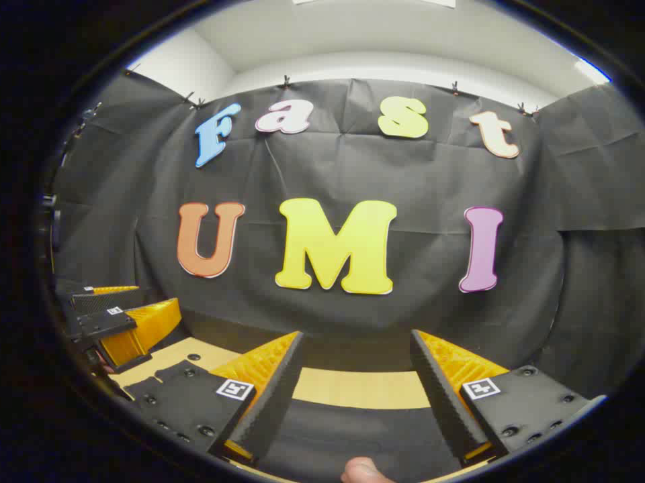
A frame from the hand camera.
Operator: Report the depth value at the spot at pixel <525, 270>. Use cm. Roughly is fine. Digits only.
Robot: 53
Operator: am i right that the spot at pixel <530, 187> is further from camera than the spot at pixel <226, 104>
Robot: no
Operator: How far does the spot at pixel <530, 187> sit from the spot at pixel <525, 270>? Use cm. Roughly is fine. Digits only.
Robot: 40
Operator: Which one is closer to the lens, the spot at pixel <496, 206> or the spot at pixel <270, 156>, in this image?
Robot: spot at pixel <496, 206>
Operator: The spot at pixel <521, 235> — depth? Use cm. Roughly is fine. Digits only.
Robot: 55
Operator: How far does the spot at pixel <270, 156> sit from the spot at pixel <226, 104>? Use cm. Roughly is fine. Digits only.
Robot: 56
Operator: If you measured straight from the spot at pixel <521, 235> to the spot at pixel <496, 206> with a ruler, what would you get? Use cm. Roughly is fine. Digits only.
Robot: 17
